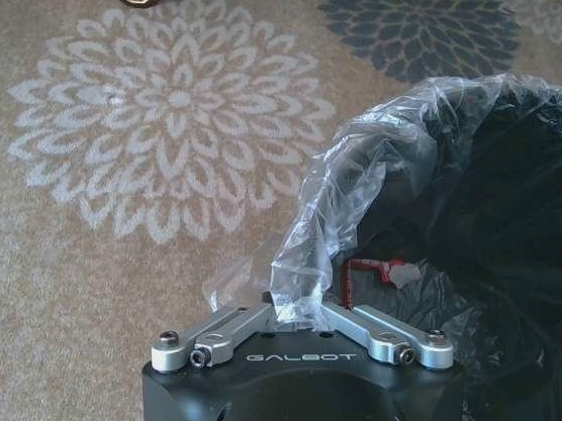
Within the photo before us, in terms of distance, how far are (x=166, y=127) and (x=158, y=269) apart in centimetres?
20.3

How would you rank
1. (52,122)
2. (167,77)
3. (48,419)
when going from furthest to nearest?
(167,77) > (52,122) > (48,419)

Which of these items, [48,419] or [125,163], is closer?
[48,419]

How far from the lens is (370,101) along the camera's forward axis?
2.038 ft

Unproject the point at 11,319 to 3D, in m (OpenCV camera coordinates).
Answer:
(-0.289, 0.117, 0.416)

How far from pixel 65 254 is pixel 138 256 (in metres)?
0.084

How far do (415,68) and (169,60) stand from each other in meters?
0.401

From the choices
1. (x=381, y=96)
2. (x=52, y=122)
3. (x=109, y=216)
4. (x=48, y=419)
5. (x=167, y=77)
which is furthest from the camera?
(x=381, y=96)

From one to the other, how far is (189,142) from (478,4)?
627 mm

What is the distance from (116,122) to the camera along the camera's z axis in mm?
538

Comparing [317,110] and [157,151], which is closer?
[157,151]

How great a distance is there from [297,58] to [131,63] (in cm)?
25.7

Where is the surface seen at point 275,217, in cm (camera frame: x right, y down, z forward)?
(-0.7, 0.9, 51.3)

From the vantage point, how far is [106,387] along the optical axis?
1.322 ft

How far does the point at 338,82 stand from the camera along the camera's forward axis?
24.75 inches

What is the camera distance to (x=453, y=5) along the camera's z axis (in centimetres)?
75.2

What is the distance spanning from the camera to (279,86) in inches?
23.90

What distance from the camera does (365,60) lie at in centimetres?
65.8

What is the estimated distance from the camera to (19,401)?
386mm

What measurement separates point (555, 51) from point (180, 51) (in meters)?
0.669

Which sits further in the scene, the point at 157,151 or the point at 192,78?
the point at 192,78

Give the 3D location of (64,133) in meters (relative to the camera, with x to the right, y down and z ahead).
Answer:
(-0.290, -0.103, 0.519)

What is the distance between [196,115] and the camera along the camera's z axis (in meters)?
0.562
